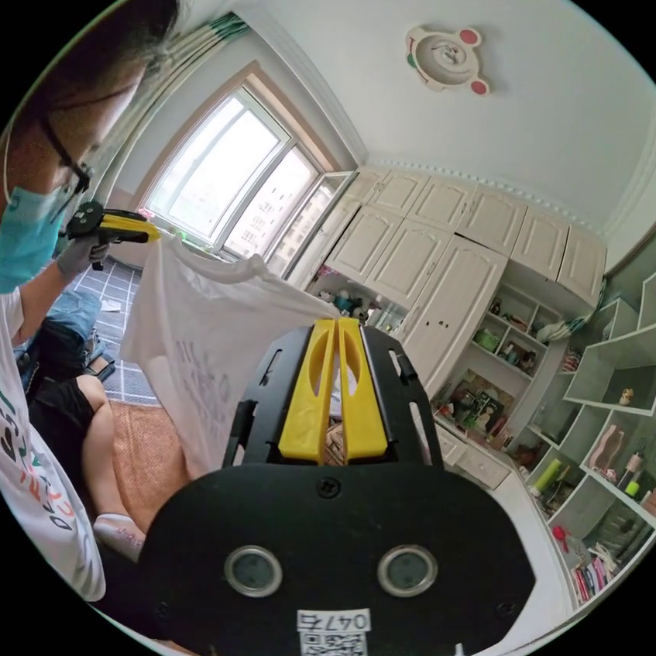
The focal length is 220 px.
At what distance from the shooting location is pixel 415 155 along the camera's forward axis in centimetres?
163.5

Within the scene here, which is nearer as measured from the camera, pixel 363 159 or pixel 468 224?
pixel 468 224

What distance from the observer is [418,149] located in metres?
1.544

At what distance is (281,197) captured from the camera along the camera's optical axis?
8.038 feet

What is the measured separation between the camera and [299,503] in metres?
0.042

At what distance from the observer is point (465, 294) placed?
1.322 meters

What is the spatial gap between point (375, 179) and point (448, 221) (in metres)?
1.001

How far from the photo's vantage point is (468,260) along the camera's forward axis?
133.4 cm

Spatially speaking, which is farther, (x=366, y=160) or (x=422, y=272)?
(x=366, y=160)

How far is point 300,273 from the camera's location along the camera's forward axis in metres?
2.259

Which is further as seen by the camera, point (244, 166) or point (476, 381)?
point (244, 166)

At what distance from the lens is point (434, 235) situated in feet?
4.931

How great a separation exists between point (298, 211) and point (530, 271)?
100.37 inches

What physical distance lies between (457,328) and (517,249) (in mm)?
760

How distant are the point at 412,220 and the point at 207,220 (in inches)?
86.13

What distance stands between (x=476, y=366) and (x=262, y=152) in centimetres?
325.4

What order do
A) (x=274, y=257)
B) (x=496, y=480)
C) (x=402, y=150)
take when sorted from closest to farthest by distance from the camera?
(x=496, y=480) < (x=402, y=150) < (x=274, y=257)

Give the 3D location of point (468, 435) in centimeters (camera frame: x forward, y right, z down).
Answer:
(120.5, 95.9, 76.1)

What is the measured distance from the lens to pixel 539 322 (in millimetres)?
1222

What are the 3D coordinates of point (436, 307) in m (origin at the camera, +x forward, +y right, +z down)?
(1.432, 0.777, -0.143)

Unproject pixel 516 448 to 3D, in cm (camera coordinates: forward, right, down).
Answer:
(114.6, 147.2, 97.7)

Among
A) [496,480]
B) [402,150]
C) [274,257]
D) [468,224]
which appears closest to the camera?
[496,480]

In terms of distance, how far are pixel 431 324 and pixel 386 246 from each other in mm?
783
